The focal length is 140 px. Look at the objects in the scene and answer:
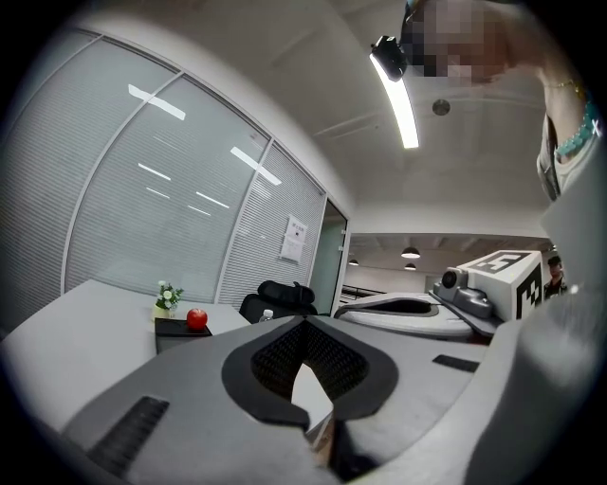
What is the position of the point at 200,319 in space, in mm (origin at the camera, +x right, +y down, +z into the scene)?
(-391, 286, 426)

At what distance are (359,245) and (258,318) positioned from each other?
15.574 feet

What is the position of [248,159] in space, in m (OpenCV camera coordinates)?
(-0.527, -0.769, 1.153)

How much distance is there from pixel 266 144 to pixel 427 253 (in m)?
6.007

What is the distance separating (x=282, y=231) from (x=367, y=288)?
4.713 m

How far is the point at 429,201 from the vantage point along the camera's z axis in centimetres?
197.1

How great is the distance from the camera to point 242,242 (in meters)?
1.158

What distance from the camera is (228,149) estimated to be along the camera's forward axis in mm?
1001

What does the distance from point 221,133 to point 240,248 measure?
3.345ft

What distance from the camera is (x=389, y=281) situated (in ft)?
15.696

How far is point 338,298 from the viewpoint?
2413 millimetres

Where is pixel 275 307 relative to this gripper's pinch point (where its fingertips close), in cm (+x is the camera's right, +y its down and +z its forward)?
(-22.7, 41.7, 87.3)

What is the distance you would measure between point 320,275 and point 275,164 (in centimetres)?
197.8

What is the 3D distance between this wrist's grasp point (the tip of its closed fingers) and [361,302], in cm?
4.8

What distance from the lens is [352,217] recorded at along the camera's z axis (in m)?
2.756

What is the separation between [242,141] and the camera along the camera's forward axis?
1.092 metres

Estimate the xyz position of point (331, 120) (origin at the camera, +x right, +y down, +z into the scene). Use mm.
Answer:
(423, -2006, 1900)

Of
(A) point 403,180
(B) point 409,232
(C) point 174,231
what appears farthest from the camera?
(A) point 403,180

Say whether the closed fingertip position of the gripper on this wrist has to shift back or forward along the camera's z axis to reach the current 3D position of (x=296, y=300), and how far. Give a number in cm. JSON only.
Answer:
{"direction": "forward", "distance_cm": 85.6}

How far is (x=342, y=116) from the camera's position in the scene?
1800mm

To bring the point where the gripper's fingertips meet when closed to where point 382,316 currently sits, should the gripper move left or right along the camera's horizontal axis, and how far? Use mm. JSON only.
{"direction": "right", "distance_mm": 52}

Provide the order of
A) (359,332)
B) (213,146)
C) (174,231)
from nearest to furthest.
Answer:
(359,332) < (174,231) < (213,146)

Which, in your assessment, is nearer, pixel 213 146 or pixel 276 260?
pixel 213 146

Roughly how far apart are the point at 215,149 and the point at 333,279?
244.7cm

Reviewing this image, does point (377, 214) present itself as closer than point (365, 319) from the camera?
No

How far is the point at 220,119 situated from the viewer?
90.4 cm

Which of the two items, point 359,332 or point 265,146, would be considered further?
point 265,146
